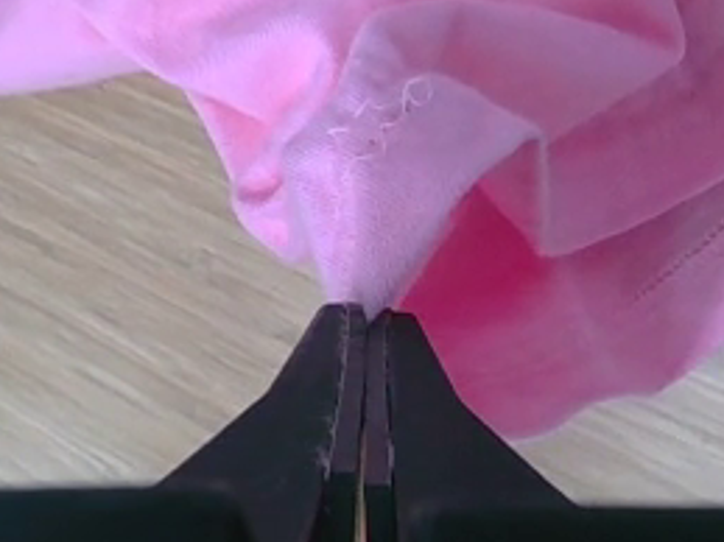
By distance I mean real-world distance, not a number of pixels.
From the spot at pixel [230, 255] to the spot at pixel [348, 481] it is 23.0 cm.
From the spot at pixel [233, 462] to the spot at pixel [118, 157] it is 25.0 cm.
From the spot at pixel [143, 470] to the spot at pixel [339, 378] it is 26.1 cm.
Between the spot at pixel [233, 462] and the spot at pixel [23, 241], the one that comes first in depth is the spot at pixel [233, 462].
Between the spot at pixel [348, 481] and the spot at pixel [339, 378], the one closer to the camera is the spot at pixel [348, 481].
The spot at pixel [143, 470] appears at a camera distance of 35.9 cm.
